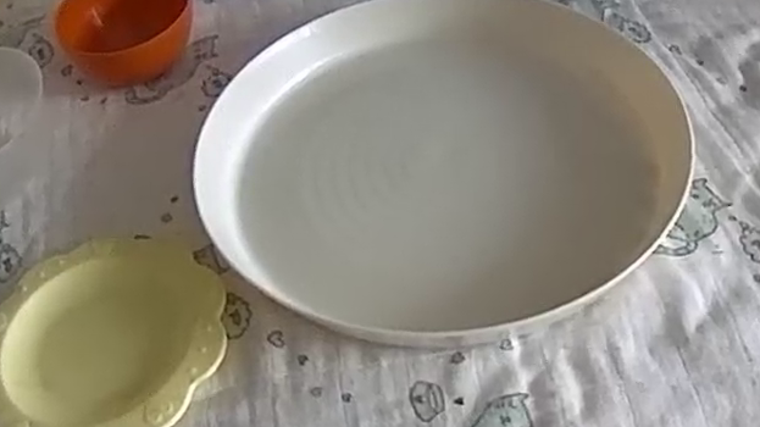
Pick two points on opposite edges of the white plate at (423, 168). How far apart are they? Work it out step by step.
True span ≈ 19.0 cm
Opposite edges: (194, 168), (692, 168)
Span in the image = 692 - 194 = 498 px
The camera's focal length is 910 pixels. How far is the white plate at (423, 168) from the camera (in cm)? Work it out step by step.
Distance from the camera = focal length × true span / span in the image = 910 × 19.0 / 498 = 34.7 cm
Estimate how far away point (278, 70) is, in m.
0.383
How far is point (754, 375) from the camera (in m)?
0.282
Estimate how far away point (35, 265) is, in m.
0.349
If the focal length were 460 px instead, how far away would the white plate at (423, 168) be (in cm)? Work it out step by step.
Distance from the camera = focal length × true span / span in the image = 460 × 19.0 / 498 = 17.6 cm
